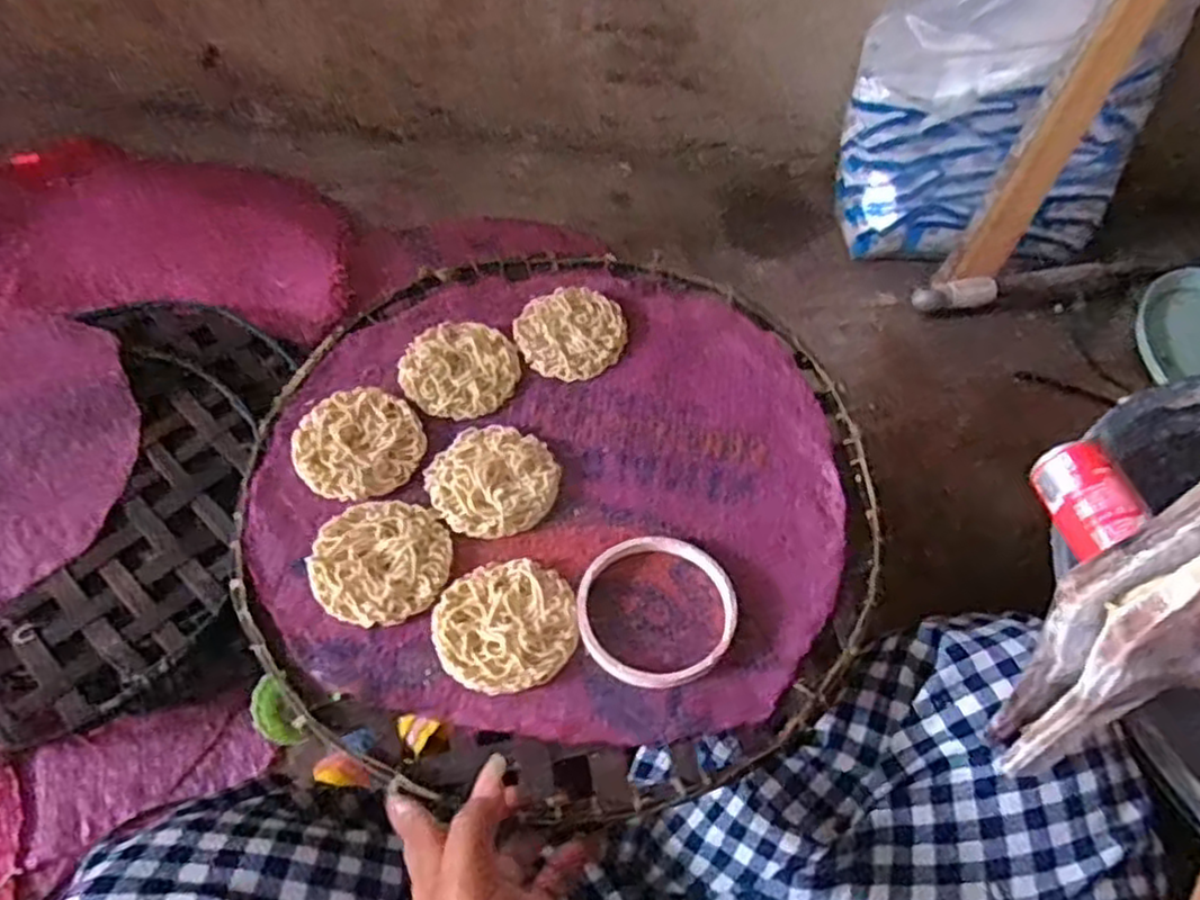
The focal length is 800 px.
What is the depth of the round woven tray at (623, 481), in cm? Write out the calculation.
Edges: (231, 542), (881, 538)
Physical span ~ 40.0 cm
Span in the image = sqrt((881 - 231)**2 + (542 - 538)**2) = 650 px
Depth = focal length * physical span / span in the image = 800 * 40.0 / 650 = 49.2 cm
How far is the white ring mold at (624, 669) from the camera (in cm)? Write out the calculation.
Edges: (576, 612), (738, 612)
Physical span ~ 9.1 cm
Span in the image = 738 - 576 = 162 px
Depth = focal length * physical span / span in the image = 800 * 9.1 / 162 = 44.9 cm
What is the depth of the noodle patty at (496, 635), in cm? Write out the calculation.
Edges: (430, 627), (578, 627)
Physical span ~ 8.1 cm
Span in the image = 578 - 430 = 148 px
Depth = focal length * physical span / span in the image = 800 * 8.1 / 148 = 43.8 cm
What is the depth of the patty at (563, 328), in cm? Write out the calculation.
Edges: (512, 334), (628, 334)
Physical span ~ 8.2 cm
Span in the image = 628 - 512 = 116 px
Depth = focal length * physical span / span in the image = 800 * 8.2 / 116 = 56.6 cm
